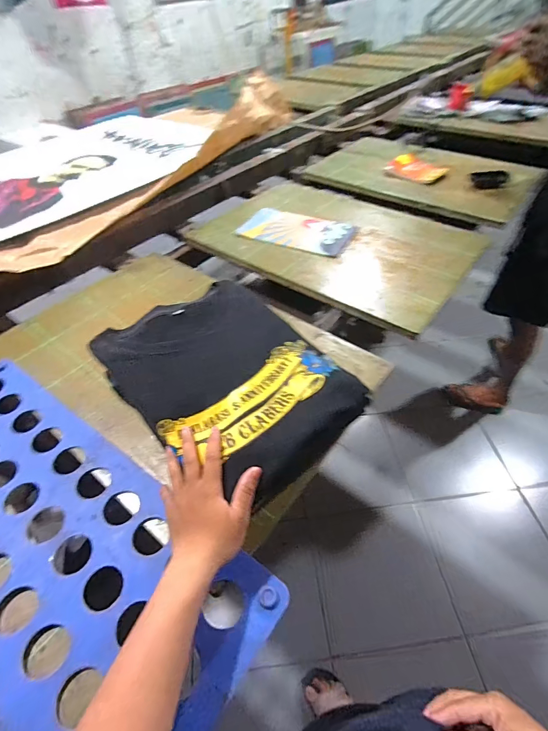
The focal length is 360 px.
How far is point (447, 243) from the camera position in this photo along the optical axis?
2.603 feet

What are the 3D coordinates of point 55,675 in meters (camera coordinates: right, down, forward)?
(-0.196, 0.278, 0.325)

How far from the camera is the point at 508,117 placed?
53.20 inches

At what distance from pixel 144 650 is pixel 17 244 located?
0.862m

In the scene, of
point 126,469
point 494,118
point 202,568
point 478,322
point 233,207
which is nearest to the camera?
point 202,568

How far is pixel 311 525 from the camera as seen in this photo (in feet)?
4.595

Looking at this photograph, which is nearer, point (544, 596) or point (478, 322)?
point (544, 596)

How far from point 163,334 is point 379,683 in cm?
137.6

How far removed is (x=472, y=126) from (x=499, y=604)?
1.726 metres

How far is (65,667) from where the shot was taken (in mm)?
330

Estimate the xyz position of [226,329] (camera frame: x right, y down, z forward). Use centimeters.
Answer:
(-6.7, -5.0, 51.0)

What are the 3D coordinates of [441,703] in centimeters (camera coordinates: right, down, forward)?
(16.5, 33.2, 35.6)

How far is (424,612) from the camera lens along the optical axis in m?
1.173

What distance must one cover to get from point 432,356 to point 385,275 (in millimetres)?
1150

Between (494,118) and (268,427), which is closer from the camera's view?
(268,427)

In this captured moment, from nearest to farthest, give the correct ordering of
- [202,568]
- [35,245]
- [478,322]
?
[202,568], [35,245], [478,322]

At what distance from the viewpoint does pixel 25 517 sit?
1.375 feet

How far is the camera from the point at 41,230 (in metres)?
0.867

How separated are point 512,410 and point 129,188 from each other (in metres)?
1.646

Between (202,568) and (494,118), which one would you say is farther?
(494,118)

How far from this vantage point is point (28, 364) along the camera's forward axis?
59.5 cm

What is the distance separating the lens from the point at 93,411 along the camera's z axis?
1.716 feet

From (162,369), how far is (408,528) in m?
1.127
